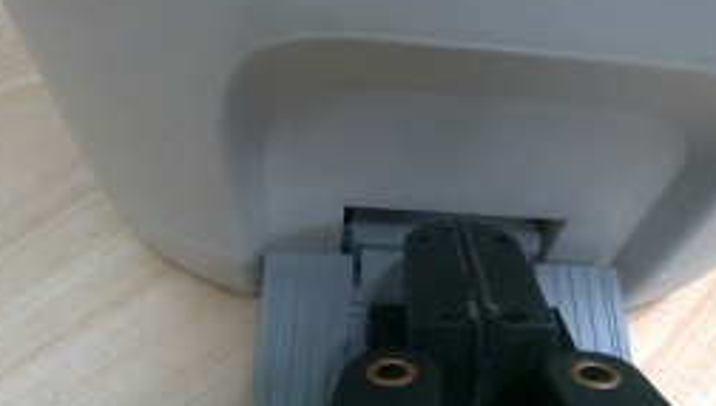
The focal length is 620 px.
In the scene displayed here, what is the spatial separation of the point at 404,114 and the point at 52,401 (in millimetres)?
88

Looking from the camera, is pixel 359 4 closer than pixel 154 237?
Yes

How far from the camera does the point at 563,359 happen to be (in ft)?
0.234

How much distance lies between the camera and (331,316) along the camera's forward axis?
9.5 cm

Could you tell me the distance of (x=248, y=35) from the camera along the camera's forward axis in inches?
2.76

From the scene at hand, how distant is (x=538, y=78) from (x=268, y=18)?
0.106ft

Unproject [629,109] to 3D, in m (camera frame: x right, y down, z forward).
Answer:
(0.038, -0.013, 0.083)

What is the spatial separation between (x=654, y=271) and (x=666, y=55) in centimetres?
5.5

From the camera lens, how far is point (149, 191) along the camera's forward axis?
0.351 ft

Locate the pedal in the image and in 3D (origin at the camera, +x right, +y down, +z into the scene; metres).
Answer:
(311,319), at (-0.007, 0.018, 0.094)

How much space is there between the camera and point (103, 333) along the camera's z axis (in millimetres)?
128

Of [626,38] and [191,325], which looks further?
[191,325]

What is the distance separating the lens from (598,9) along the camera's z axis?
0.208ft

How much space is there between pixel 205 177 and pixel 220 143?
1.0cm

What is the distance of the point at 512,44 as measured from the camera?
67 millimetres

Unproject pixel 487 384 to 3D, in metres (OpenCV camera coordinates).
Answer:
(0.016, 0.023, 0.075)

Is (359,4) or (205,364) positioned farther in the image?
(205,364)

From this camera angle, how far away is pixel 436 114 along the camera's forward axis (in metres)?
0.089
